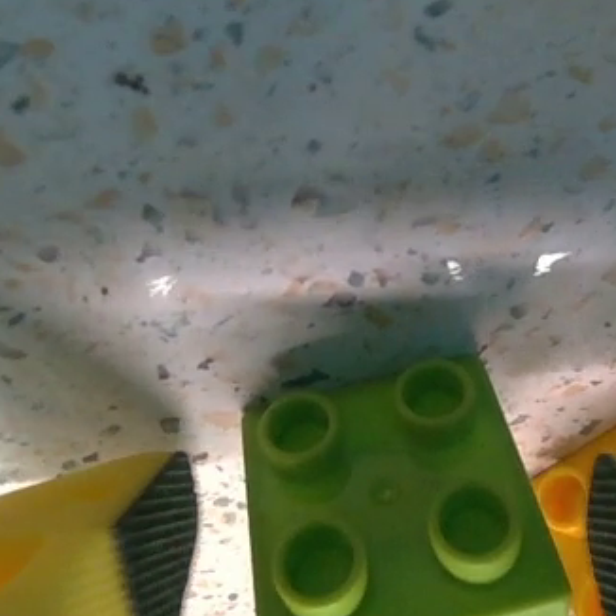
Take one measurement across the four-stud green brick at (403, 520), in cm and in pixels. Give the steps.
Physical size ≈ 3.2 cm
Endpoints: (249, 533), (537, 510)
Size in the image = √((537 − 249)² + (533 − 510)²) = 289 px
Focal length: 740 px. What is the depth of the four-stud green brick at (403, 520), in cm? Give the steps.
Distance = focal length × physical size / size in the image = 740 × 3.2 / 289 = 8.2 cm
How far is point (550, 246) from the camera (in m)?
0.084
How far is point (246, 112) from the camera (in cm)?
6.5
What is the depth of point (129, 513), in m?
0.071
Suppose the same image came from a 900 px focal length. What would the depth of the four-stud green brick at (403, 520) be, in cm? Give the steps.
Distance = focal length × physical size / size in the image = 900 × 3.2 / 289 = 10.0 cm
